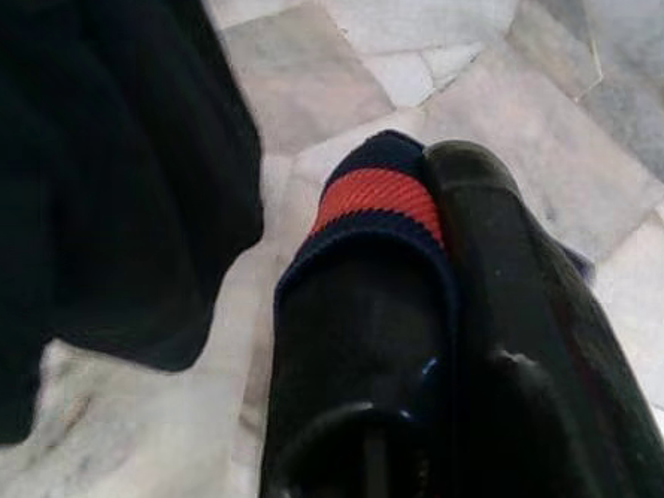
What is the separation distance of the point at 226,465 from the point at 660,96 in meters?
0.742

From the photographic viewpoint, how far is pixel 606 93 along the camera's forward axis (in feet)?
2.691

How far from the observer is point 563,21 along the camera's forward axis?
86.7cm

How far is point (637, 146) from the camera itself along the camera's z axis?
78.9 centimetres

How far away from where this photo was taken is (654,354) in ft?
2.317

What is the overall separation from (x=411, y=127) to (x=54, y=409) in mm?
601

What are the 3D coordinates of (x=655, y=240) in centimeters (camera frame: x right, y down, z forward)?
(40.2, -1.1, 74.7)

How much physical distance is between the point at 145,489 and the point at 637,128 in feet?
2.538

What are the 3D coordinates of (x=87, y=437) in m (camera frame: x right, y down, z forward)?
(-0.301, 0.231, 0.755)

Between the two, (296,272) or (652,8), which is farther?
(652,8)

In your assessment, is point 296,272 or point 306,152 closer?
point 296,272

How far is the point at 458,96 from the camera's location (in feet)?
2.788

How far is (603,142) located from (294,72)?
0.453m

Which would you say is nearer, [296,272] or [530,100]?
[296,272]

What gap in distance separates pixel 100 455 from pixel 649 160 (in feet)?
2.588

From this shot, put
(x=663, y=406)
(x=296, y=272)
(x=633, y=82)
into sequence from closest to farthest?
(x=296, y=272)
(x=663, y=406)
(x=633, y=82)

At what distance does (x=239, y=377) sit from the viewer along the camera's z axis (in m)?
0.754

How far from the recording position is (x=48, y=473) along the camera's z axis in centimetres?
74.8

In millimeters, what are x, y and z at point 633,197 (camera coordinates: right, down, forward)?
(387, -67, 768)

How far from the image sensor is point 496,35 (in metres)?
0.875

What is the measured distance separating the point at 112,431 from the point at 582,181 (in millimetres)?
675

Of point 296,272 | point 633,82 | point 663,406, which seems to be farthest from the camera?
point 633,82

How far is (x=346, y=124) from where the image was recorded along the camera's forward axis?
2.820ft
